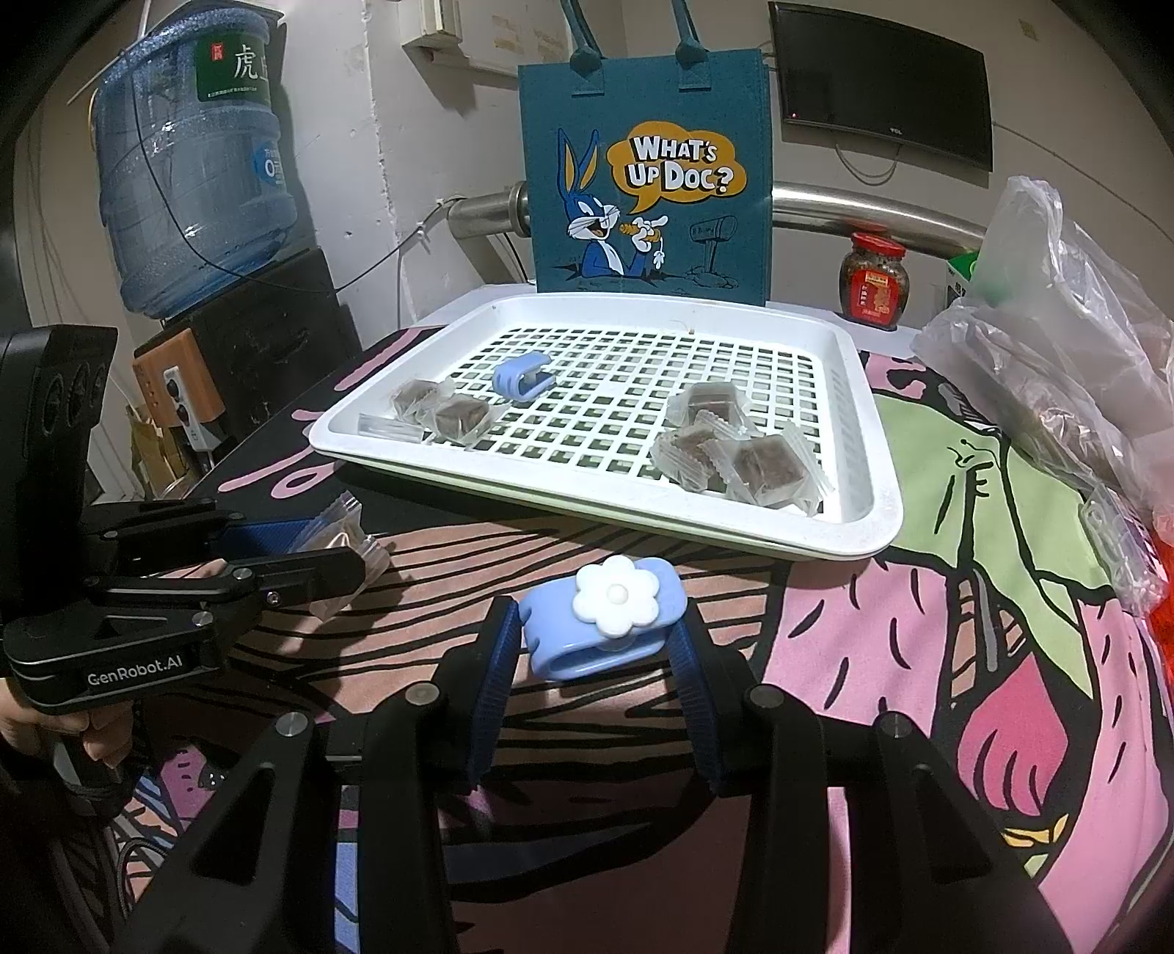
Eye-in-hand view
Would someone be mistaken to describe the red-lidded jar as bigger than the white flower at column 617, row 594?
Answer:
no
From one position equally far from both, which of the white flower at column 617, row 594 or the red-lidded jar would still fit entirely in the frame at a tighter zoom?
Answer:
the white flower
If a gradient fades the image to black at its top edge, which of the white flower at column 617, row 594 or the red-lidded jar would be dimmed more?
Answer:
the red-lidded jar
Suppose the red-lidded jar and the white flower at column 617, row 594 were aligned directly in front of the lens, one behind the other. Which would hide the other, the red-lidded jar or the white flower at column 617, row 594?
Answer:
the white flower
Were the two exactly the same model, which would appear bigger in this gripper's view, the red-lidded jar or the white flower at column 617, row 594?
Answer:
the white flower
